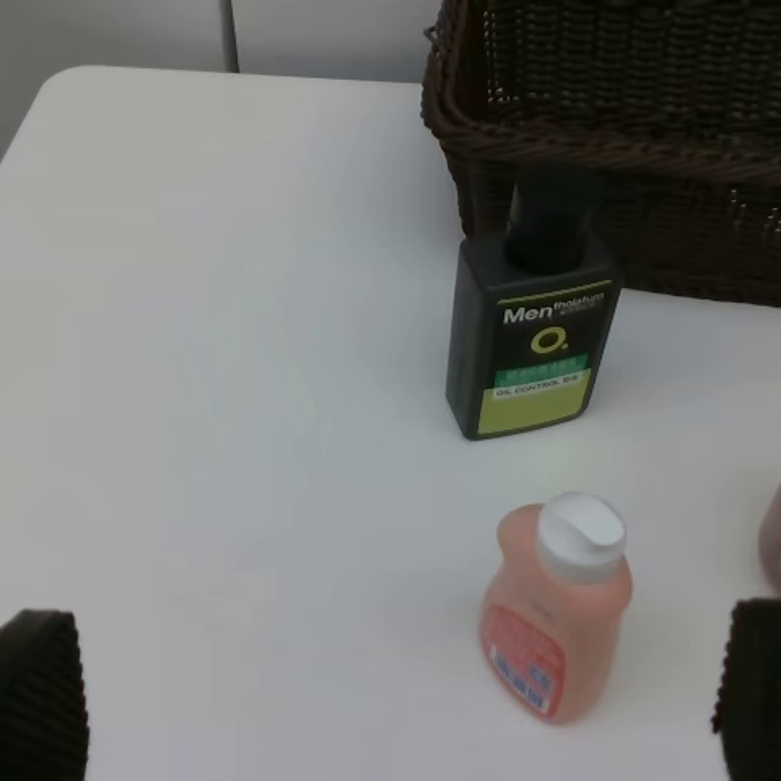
- Would tapping the pink white-capped bottle seen at 557,619 from the left move it closer to the middle of the image?
= no
- As seen from the camera, a string stretched from the pink white-capped bottle seen at 557,619 to the gripper would run in which direction, left or right?
= left
- To reach the dark green bottle seen at 532,334 from the image centre, should the gripper move towards or away from the image's left edge?
= away from
- With pixel x growing to the right, is the dark green bottle seen at 532,334's x-coordinate larger or smaller than the gripper's in the camera image?
= larger
